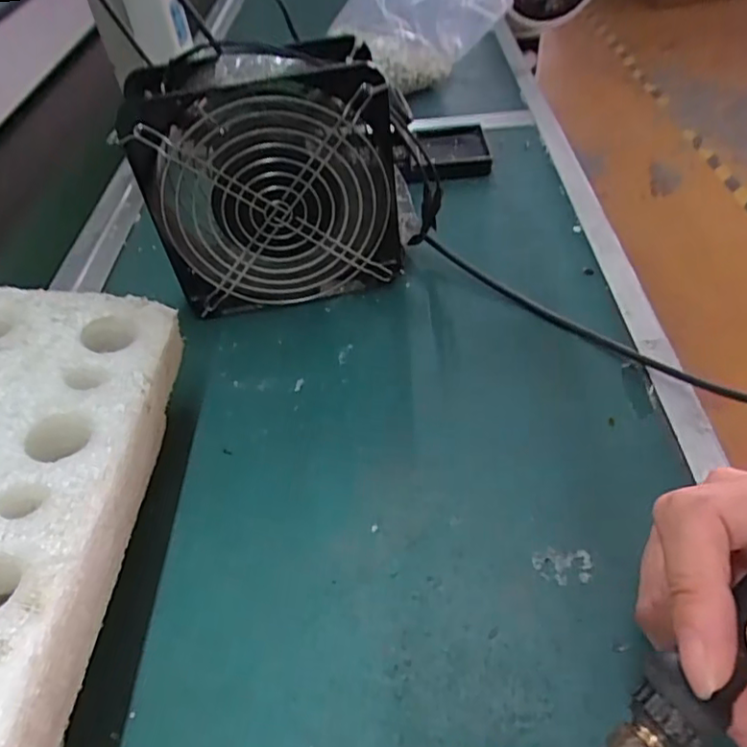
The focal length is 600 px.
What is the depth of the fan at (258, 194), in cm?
39.1
